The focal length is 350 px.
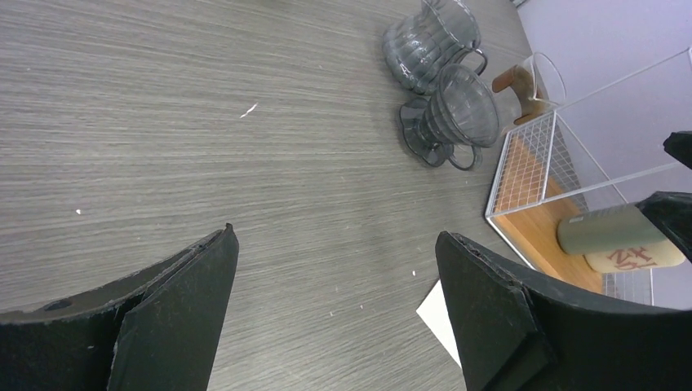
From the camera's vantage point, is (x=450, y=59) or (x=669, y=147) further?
(x=450, y=59)

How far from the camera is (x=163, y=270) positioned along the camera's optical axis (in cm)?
9.7

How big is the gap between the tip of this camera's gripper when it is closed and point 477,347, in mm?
67

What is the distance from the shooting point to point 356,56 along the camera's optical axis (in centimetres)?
44.0

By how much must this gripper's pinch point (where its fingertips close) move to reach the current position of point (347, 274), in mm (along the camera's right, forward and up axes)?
(4, 191, -57)

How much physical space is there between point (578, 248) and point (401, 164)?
34.3 centimetres

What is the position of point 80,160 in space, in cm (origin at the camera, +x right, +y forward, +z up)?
(-18.7, 24.5, 2.5)

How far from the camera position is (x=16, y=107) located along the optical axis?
0.767 feet

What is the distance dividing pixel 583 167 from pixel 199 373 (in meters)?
0.820

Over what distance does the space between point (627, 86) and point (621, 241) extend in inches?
13.59

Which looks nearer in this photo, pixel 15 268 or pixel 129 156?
pixel 15 268

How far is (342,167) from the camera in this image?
0.375 metres

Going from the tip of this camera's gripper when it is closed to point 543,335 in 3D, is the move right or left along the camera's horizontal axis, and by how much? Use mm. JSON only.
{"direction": "right", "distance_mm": 44}

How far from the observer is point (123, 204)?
0.827ft

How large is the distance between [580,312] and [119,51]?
342 mm

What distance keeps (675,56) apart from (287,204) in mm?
737

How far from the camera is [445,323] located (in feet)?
1.285

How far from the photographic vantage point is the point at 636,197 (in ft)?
2.159

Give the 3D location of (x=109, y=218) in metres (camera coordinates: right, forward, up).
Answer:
(-0.165, 0.245, -0.016)

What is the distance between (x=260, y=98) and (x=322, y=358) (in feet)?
0.810

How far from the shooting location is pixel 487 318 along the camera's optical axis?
0.099m

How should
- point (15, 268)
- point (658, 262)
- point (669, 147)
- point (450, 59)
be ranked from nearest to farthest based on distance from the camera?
point (15, 268) < point (669, 147) < point (450, 59) < point (658, 262)

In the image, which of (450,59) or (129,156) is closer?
(129,156)

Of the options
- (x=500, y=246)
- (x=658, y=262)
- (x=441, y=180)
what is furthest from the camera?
(x=658, y=262)

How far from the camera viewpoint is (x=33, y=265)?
0.216 metres

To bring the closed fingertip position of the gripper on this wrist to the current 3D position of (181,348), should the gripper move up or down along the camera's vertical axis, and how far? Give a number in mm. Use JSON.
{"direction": "down", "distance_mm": 24}

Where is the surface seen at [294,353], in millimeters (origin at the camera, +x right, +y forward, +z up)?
(-42, 290, -130)
